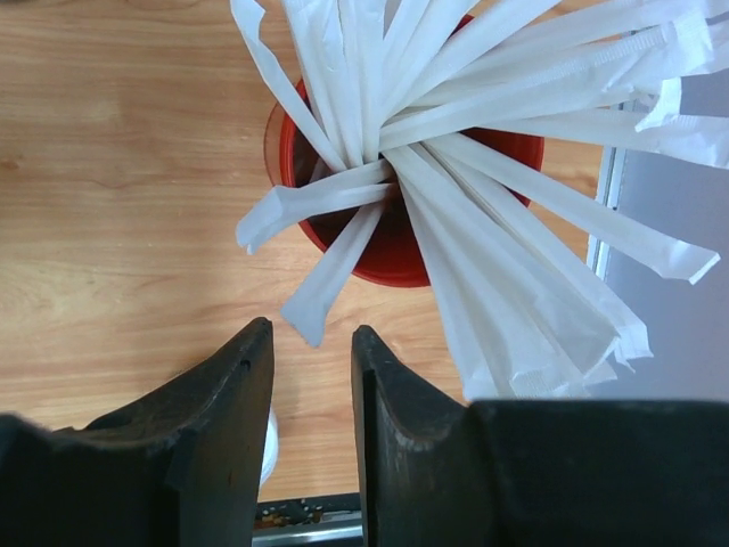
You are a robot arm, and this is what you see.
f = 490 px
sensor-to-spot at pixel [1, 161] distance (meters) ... 0.281
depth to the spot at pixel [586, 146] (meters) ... 0.377
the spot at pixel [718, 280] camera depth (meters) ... 0.361
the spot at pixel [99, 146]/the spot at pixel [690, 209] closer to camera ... spot at pixel [99, 146]
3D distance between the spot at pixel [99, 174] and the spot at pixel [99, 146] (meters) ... 0.018
